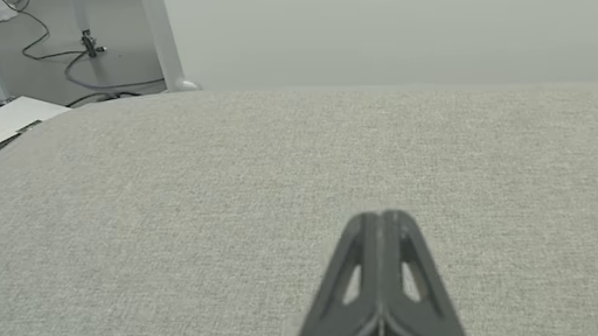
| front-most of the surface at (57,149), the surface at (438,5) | The surface at (57,149) |
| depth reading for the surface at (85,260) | 314 millimetres |
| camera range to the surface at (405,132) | 369 millimetres |
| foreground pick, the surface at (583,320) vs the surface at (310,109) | The surface at (583,320) |
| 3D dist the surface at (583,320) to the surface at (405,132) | 173 millimetres |
